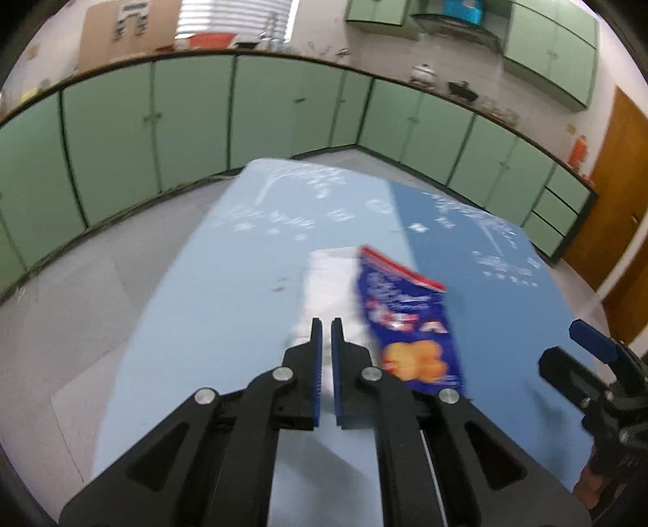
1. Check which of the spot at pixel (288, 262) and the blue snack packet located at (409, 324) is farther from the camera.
The spot at pixel (288, 262).
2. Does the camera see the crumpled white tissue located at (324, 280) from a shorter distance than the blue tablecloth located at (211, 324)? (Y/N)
N.
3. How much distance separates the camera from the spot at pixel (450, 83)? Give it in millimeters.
Roughly 1475 mm.
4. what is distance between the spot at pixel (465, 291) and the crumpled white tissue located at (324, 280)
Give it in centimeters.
Roughly 16 cm.
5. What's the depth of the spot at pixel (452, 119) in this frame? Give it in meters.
Roughly 1.51 m.
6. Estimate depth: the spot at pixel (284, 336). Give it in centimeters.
Roughly 17 cm.
